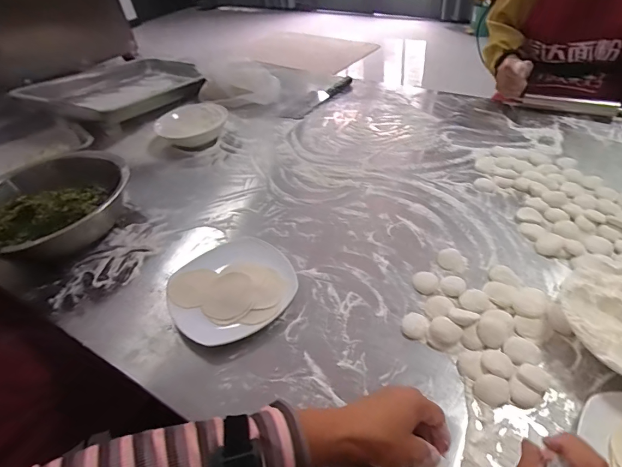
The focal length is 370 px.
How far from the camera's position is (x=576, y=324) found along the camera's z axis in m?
0.405

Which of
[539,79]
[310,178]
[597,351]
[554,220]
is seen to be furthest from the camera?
[539,79]

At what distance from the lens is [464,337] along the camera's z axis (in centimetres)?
45.9

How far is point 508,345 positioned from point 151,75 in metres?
1.356

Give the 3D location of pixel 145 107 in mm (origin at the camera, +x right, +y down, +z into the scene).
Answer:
(-447, -342, 1038)

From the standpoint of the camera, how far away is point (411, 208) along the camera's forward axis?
0.669 meters

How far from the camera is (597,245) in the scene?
1.789 feet

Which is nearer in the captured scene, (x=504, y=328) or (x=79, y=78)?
(x=504, y=328)

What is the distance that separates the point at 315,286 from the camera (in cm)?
56.6

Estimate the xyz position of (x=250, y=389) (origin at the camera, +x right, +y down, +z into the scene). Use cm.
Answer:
(-7.4, 19.4, 46.6)

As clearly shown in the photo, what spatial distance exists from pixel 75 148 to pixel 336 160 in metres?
0.615

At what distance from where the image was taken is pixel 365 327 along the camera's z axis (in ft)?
1.642

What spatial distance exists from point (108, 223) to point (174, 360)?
30.7cm

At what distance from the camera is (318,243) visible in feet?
2.082

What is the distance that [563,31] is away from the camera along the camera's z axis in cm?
87.7

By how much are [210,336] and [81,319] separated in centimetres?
21.5

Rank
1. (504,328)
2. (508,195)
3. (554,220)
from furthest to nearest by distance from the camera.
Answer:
(508,195) → (554,220) → (504,328)

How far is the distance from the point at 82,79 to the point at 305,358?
3.790 ft

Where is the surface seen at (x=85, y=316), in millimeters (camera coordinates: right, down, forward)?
(-342, 127, 591)

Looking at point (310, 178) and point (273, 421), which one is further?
point (310, 178)

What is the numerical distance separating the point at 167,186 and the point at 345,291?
1.616 ft

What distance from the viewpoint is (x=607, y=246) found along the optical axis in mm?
540

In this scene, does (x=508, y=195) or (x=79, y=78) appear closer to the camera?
(x=508, y=195)
